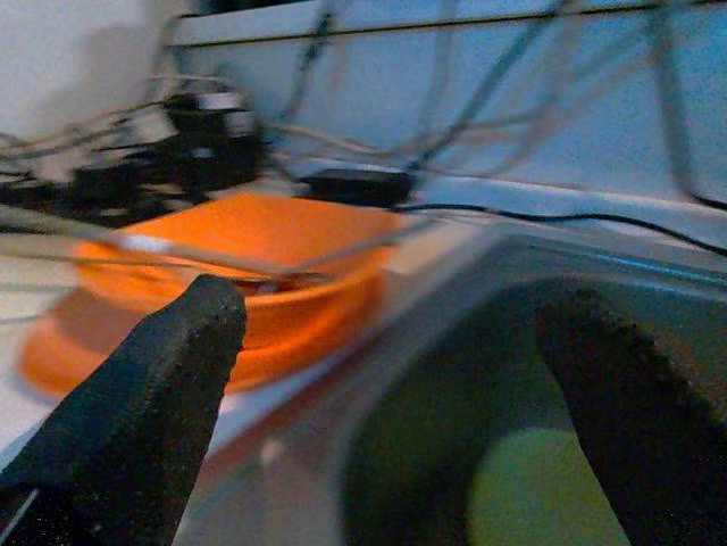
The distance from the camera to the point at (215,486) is 7 inches.
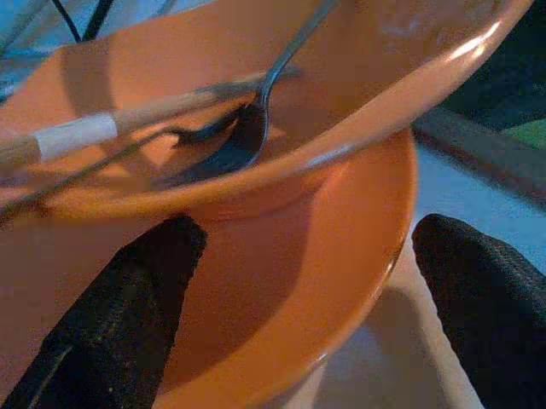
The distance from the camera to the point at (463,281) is 3 inches.
